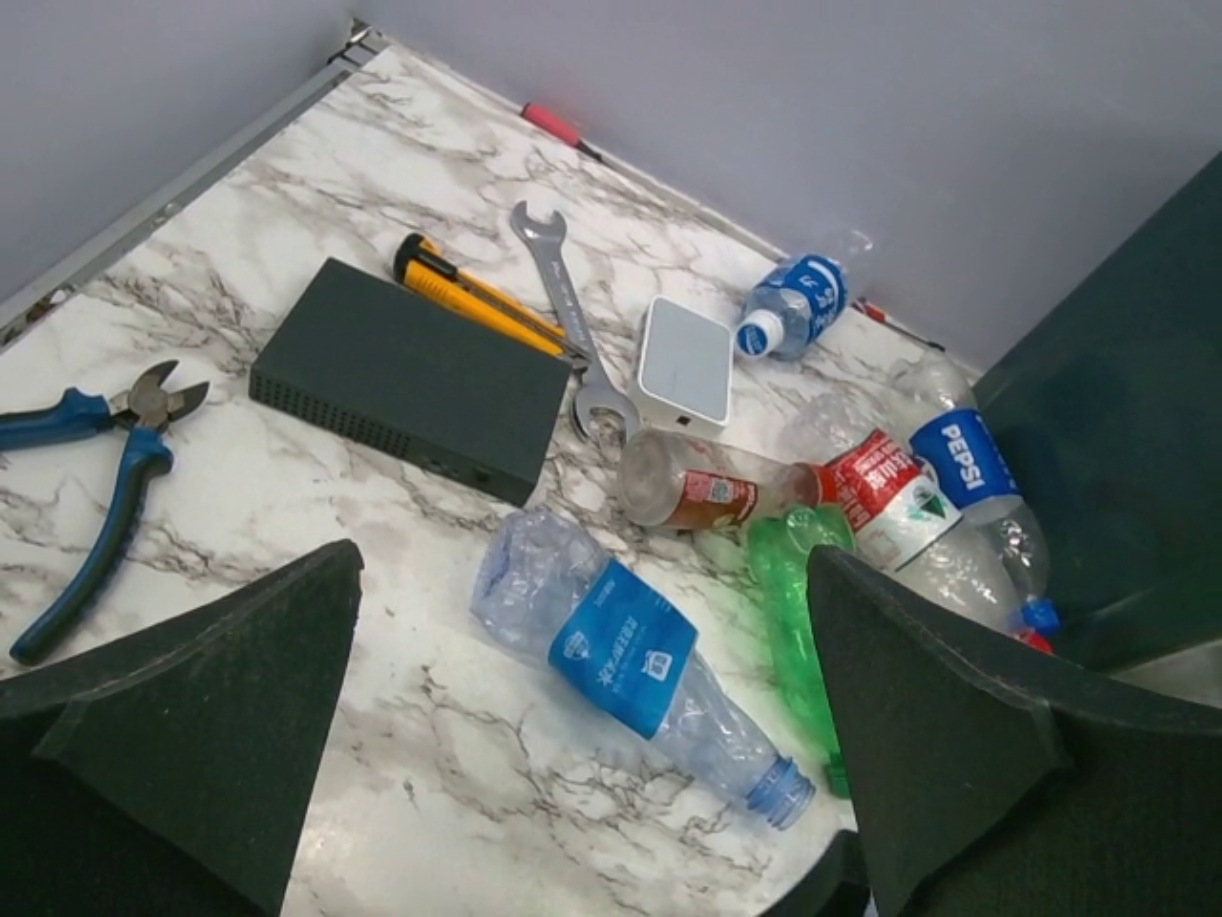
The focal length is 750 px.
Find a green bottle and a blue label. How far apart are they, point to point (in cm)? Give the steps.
Green bottle: at (783, 543), depth ≈ 42.1 cm
Blue label: at (625, 640), depth ≈ 36.7 cm
Offset in the image plane ≈ 9.9 cm
Depth offset = 42.1 − 36.7 = 5.4 cm
Total distance = √(offset in the image plane² + depth offset²) = √(9.9² + 5.4²) = 11.3 cm
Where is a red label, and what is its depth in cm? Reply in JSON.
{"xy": [715, 501], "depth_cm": 42.3}
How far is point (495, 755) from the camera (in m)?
0.35
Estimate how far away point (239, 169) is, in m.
0.48
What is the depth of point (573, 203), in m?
0.61
